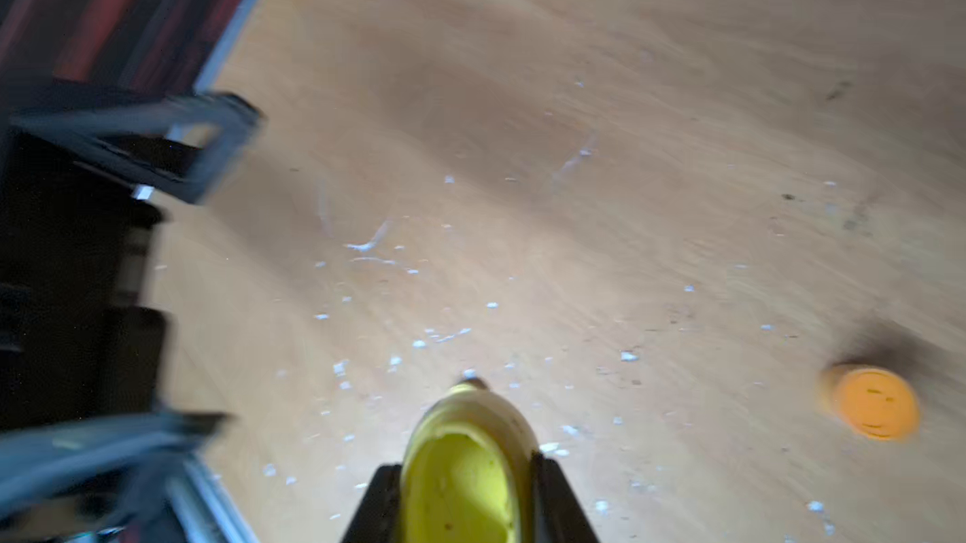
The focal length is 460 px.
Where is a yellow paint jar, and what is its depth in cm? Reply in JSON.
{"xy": [464, 508], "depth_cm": 8.6}
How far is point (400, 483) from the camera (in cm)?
8.9
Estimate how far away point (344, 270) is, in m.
0.42
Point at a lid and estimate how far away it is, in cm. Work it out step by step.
Position in the image: (876, 406)
Endpoints: (858, 431), (899, 377)
Apparent size = sqrt((899 - 858)^2 + (431 - 377)^2) = 68 px
True size ≈ 3.1 cm
Depth = focal length * true size / apparent size = 460 * 3.1 / 68 = 21.0 cm
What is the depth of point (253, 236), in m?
0.48
